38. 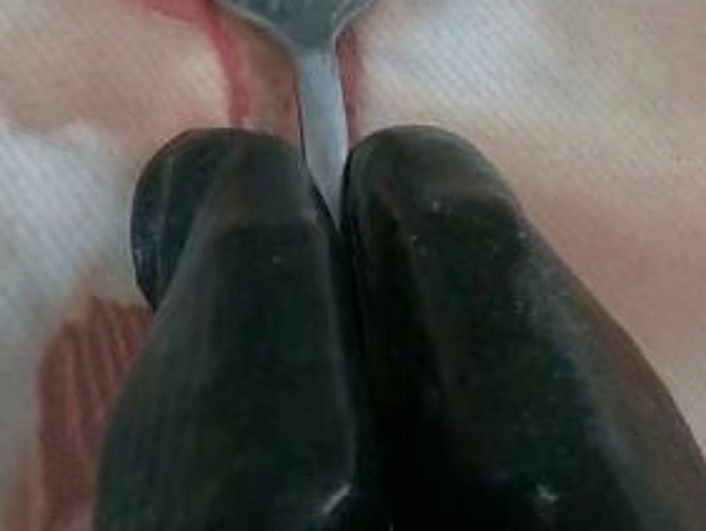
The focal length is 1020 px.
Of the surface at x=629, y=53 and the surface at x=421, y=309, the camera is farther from the surface at x=629, y=53.
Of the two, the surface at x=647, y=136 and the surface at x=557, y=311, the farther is the surface at x=647, y=136.
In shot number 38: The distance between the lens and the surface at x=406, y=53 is one hundred sixteen millimetres.
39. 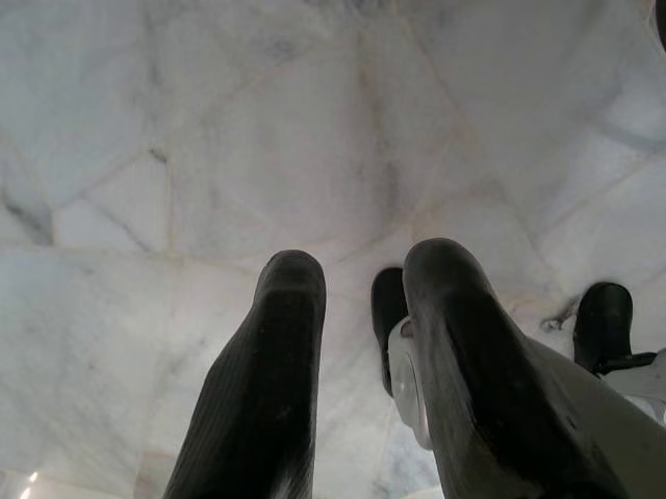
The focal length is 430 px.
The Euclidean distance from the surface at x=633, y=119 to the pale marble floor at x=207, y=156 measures six hundred forty-two millimetres.
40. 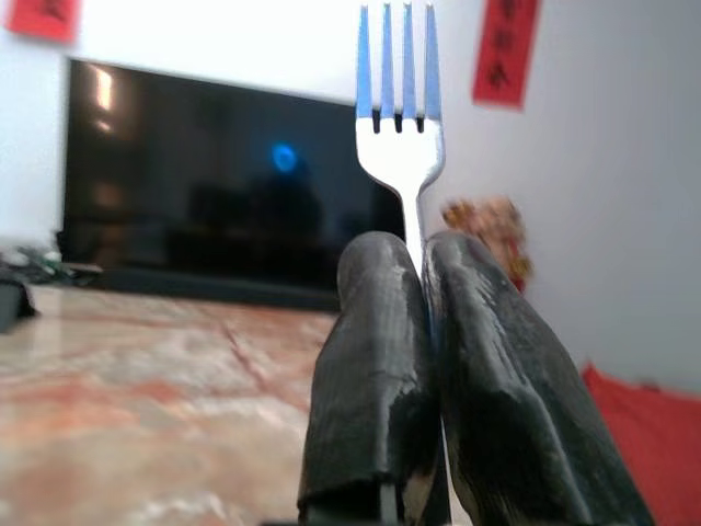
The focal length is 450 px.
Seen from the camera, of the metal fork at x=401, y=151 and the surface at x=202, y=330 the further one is the surface at x=202, y=330.
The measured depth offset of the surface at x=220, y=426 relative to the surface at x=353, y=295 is three hundred sixty-six millimetres.
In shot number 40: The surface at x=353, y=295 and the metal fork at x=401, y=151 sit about fifty-five millimetres from each other.
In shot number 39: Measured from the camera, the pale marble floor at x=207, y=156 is six hundred sixty-seven millimetres away.
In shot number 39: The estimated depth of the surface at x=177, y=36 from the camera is six hundred seventy-one millimetres.
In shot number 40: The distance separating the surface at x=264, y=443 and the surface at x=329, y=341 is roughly three hundred ninety-six millimetres.
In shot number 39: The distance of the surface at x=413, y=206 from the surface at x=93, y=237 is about five hundred eighteen millimetres.
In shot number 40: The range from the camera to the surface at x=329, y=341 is seventy millimetres.
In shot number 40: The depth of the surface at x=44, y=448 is three hundred seventy-seven millimetres.
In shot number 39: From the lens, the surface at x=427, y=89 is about six hundred thirty-seven millimetres away.
